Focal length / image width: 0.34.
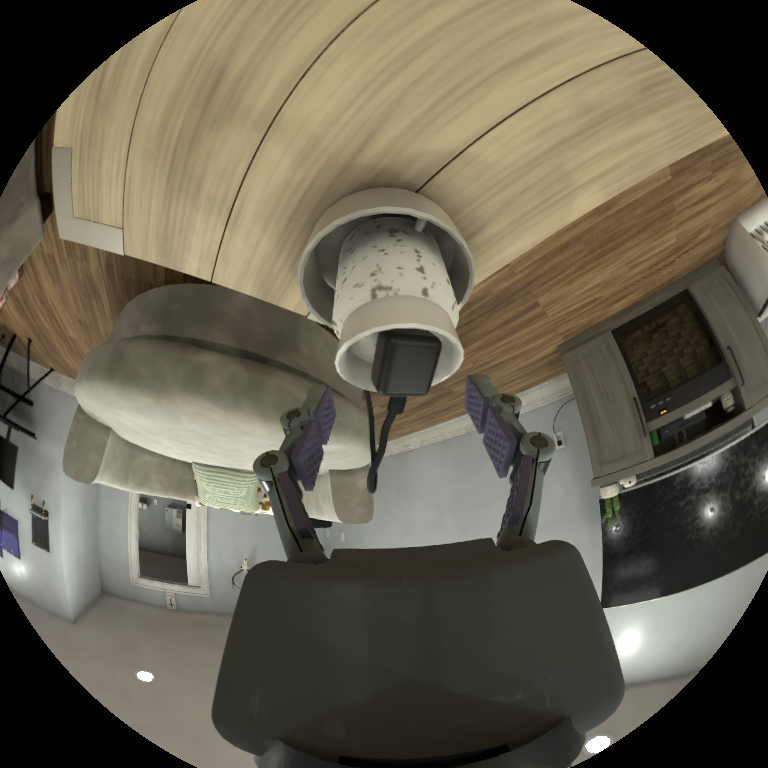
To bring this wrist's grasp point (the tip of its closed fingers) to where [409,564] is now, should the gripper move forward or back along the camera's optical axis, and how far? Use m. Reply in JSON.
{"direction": "back", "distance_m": 0.095}

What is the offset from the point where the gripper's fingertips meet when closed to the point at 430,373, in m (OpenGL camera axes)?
(0.018, 0.019, -0.012)

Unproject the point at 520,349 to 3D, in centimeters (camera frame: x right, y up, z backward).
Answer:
(72.2, 18.2, -122.3)

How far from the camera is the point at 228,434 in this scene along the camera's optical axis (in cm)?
57.9

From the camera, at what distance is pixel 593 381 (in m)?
0.968

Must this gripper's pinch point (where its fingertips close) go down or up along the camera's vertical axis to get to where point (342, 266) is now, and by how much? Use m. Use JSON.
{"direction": "up", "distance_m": 0.102}

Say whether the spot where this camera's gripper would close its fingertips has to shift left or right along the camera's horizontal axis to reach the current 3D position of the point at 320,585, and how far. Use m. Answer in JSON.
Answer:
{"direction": "left", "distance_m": 0.021}

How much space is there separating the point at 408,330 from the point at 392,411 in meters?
0.053

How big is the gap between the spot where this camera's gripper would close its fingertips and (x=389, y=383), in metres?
0.016

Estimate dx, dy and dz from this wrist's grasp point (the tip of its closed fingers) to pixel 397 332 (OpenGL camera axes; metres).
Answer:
(-0.002, 0.040, 0.002)

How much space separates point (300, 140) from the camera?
4.79 inches

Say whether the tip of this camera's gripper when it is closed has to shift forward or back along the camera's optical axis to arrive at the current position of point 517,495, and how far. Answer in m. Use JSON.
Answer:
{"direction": "back", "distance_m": 0.072}

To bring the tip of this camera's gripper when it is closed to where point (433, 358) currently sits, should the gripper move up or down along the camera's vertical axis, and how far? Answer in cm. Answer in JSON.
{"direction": "up", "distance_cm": 2.7}

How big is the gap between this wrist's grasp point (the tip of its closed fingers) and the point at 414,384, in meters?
0.019

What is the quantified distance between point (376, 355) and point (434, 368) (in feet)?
0.115

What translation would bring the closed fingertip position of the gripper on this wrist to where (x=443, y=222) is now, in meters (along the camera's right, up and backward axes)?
(0.031, 0.122, -0.008)

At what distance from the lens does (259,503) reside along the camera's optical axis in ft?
4.728

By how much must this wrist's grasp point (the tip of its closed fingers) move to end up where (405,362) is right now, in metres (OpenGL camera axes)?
(0.003, 0.024, -0.002)

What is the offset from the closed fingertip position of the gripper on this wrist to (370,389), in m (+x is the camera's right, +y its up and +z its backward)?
(-0.020, 0.008, -0.061)
